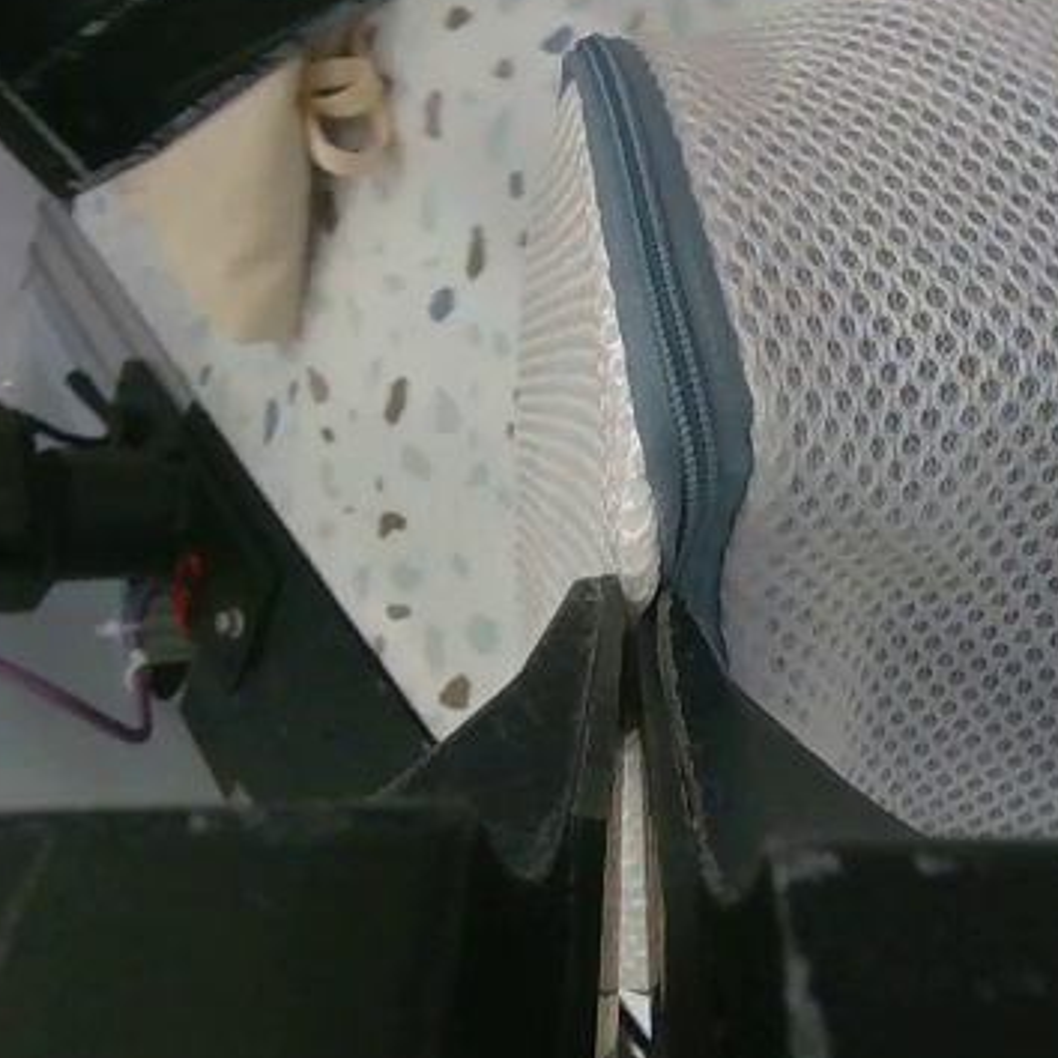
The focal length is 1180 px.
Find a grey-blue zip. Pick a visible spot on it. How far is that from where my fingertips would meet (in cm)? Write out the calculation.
Where the fingertips would meet: pixel (634, 593), depth ≈ 14.9 cm
Grey-blue zip: pixel (676, 336), depth ≈ 13.5 cm
Ahead = object depth - fingertip depth = 13.5 - 14.9 = -1.4 cm
Right of the fingertips ≈ 0.5 cm
Down from the fingertips ≈ -3.1 cm
Distance = √(ahead² + right² + down²) = √((-1.4)² + 0.5² + (-3.1)²) = 3.4 cm
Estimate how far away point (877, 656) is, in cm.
14.3
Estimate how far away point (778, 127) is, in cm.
15.5
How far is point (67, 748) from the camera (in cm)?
68.3
